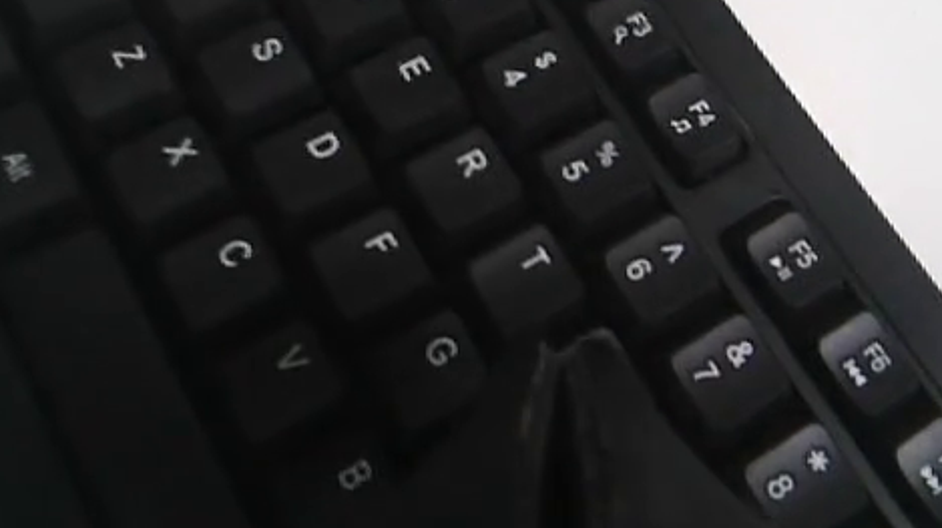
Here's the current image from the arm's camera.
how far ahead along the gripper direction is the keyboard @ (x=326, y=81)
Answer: around 5.5 cm
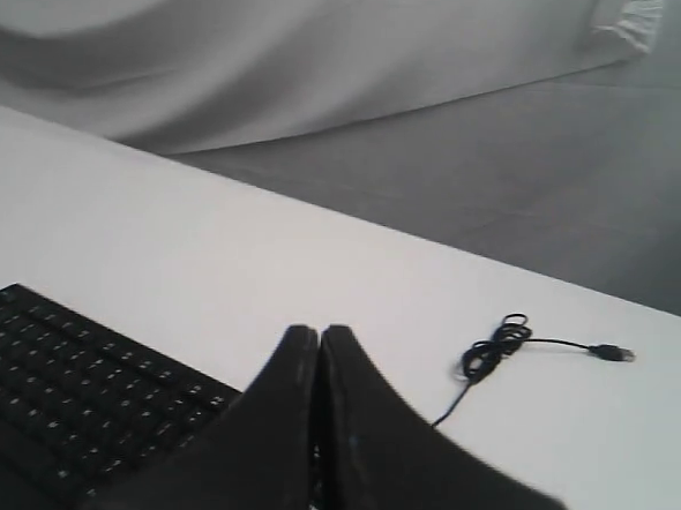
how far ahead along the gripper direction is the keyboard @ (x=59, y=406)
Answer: around 21.6 cm
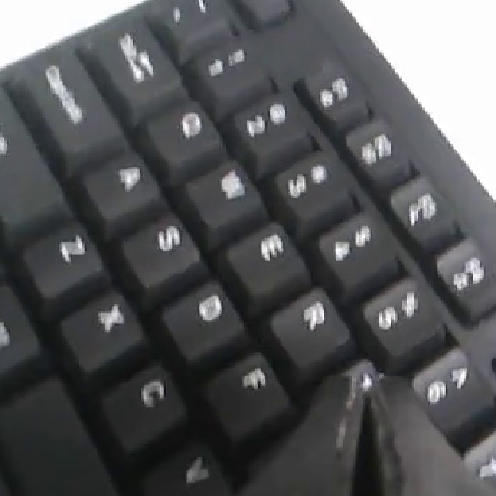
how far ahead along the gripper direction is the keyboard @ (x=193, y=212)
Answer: around 5.9 cm
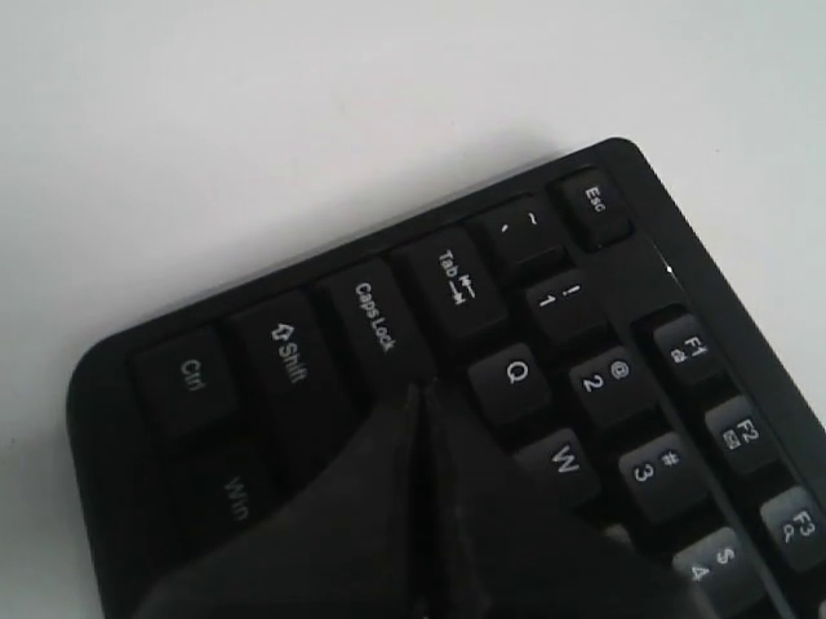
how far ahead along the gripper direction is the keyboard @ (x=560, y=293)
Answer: around 2.6 cm
